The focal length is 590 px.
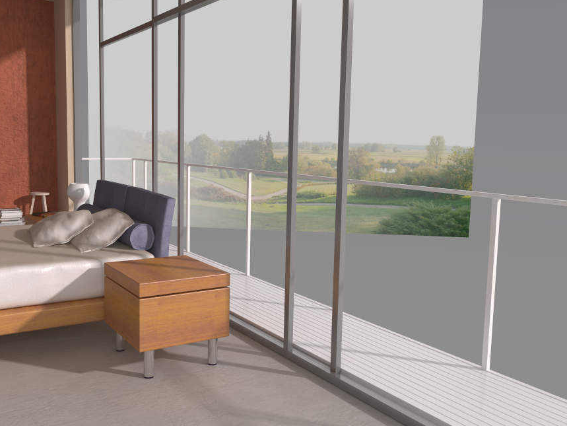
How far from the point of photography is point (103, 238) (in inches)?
161

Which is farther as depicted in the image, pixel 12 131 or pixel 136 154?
pixel 136 154

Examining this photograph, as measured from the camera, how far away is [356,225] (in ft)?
79.5

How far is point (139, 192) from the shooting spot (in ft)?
14.8

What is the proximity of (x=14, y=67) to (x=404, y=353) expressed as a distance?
6.42 meters

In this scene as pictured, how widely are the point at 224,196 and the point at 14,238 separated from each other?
20.2 metres

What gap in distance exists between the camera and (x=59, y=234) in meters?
4.24

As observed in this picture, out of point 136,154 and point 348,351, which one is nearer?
point 348,351

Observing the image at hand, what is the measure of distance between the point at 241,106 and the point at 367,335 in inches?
825

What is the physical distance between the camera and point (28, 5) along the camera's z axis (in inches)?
298

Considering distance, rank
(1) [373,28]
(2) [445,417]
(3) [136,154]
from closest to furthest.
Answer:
1. (2) [445,417]
2. (1) [373,28]
3. (3) [136,154]

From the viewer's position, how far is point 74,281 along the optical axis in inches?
145

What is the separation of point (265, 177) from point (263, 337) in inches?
811

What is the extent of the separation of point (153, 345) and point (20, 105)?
5619mm

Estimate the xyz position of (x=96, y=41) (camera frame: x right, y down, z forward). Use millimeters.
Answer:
(-7865, -7200, 24345)

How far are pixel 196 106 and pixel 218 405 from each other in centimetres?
2221

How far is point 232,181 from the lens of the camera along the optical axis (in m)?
24.5

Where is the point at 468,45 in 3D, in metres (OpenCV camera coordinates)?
(7.24, -6.52, 22.97)

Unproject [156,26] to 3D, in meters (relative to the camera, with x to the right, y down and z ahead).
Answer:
(-1.14, -1.67, 5.19)

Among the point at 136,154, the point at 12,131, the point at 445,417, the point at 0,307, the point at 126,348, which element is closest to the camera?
the point at 445,417

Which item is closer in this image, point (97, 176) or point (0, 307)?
point (0, 307)

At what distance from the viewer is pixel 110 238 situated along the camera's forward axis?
13.4 feet

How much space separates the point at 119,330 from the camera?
11.4 feet
